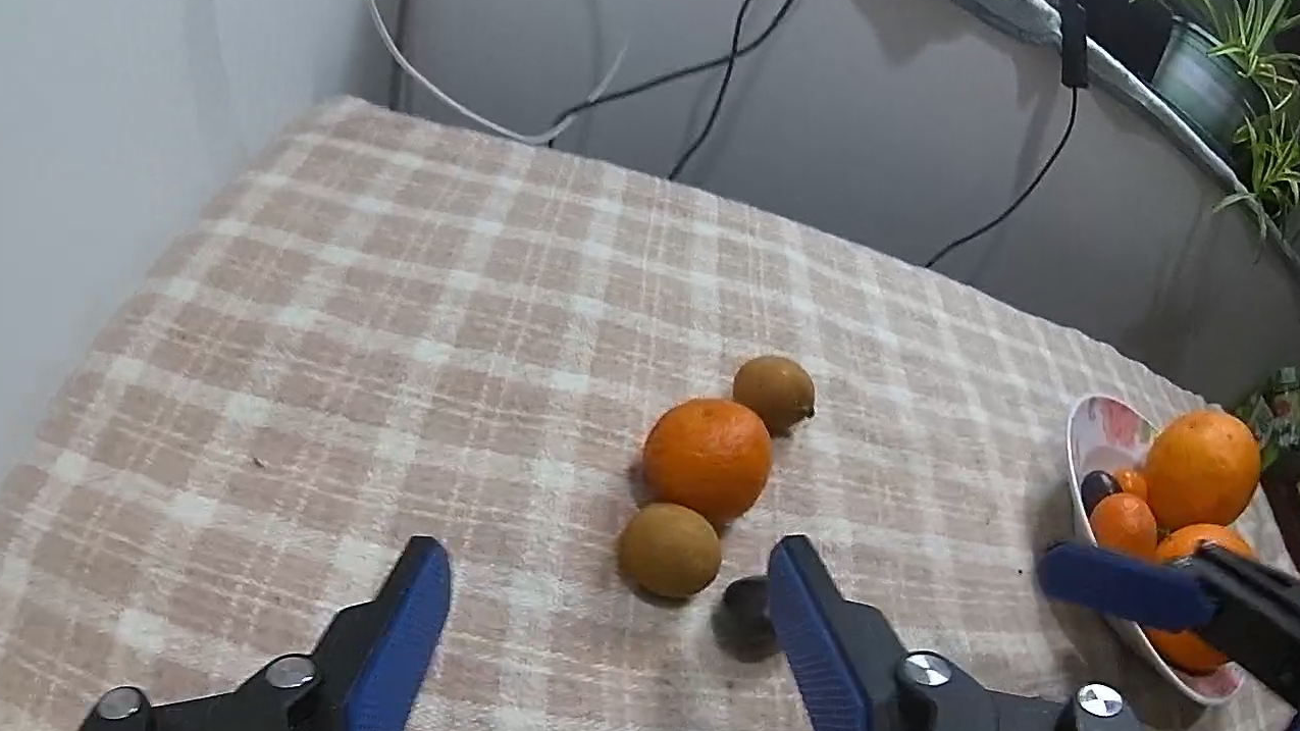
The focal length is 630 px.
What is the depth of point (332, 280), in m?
0.213
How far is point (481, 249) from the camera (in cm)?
24.7
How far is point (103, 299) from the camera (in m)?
0.163
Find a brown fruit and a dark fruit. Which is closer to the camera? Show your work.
Brown fruit: at (671, 556), depth ≈ 16.0 cm
Dark fruit: at (1095, 487), depth ≈ 23.0 cm
Depths: 16.0 < 23.0
Closer to the camera: brown fruit
